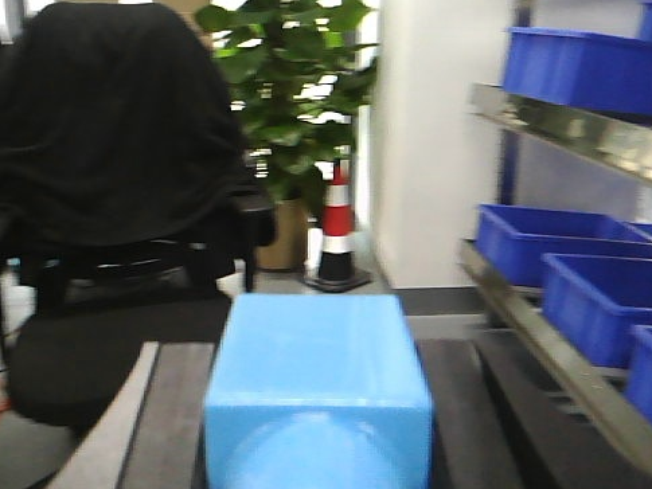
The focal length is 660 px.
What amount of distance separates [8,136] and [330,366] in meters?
1.65

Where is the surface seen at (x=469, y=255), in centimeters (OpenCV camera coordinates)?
(45.9, 3.6, 215.0)

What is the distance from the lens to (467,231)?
2.33 meters

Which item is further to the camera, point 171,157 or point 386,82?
point 386,82

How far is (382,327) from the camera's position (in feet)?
0.34

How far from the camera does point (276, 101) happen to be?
2.63 m

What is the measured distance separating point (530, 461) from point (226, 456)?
3.7 centimetres

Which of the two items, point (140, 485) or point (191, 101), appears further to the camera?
point (191, 101)

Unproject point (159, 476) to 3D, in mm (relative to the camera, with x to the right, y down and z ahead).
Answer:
(-20, 28, 83)

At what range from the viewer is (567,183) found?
2.27 meters

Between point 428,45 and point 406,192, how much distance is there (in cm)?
49.3

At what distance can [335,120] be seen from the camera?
102.15 inches

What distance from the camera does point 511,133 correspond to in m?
2.15

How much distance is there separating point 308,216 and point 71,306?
1.41 metres

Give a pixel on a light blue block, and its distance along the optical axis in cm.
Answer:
[320,366], 9.3 cm

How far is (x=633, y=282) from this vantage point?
1708 millimetres

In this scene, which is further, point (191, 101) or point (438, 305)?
point (438, 305)

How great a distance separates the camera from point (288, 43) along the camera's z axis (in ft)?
8.08
